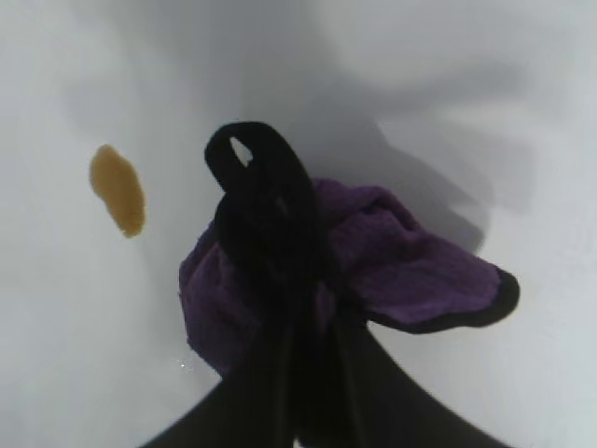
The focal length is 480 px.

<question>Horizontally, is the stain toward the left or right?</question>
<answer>left</answer>
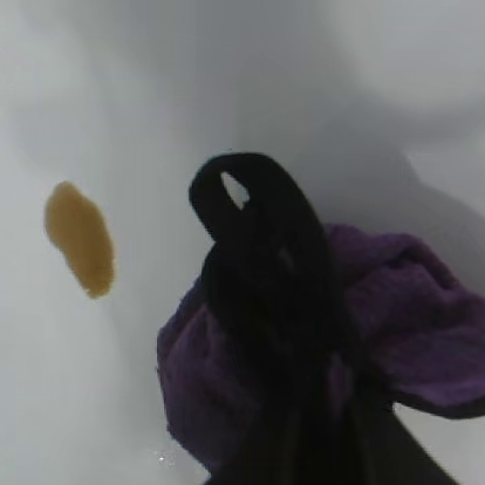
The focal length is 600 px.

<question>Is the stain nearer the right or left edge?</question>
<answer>left</answer>
